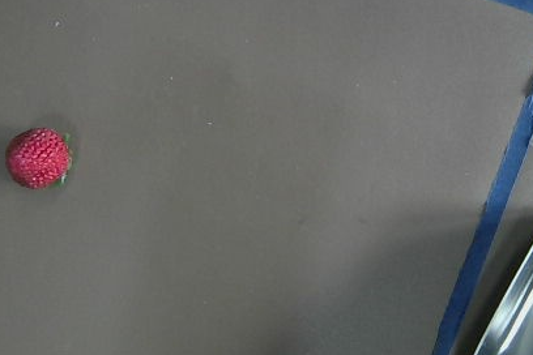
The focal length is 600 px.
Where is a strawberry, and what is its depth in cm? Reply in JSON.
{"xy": [38, 155], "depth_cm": 31.0}
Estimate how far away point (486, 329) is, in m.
0.32
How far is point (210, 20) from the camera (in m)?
0.33
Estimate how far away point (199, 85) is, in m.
0.33
